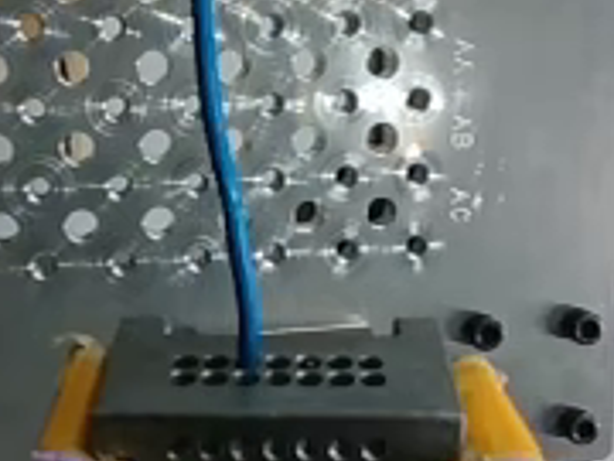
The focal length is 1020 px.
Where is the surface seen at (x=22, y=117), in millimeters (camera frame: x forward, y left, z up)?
(252, 71, 28)

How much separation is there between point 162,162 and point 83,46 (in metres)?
0.035

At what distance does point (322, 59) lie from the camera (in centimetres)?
26.7

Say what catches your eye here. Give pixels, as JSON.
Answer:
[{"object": "dark grey connector", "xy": [274, 397]}]

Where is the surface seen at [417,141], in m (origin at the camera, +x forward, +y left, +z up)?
(0.276, -0.030, 0.024)

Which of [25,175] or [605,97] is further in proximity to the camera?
[605,97]

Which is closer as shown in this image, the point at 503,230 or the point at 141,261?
the point at 141,261

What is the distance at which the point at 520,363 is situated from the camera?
0.295 meters

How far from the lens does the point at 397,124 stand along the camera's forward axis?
274 millimetres

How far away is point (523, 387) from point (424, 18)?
10.8 cm

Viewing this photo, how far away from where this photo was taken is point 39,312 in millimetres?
262

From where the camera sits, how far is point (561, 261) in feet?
0.958

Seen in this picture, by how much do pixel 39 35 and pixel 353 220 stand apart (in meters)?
0.094

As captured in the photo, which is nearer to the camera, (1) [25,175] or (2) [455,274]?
(1) [25,175]

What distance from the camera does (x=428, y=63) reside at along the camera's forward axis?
0.273 metres

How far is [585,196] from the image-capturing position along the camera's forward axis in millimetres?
290

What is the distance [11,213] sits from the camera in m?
0.256

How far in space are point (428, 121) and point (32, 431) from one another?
133 mm
